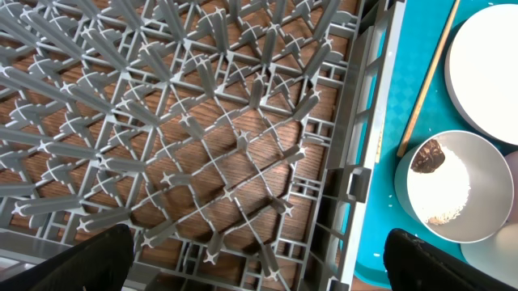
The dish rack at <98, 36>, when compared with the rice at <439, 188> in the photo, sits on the left.
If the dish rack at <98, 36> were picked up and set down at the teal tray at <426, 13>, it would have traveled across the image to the right.
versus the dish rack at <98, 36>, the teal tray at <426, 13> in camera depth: farther
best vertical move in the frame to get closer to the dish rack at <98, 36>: up
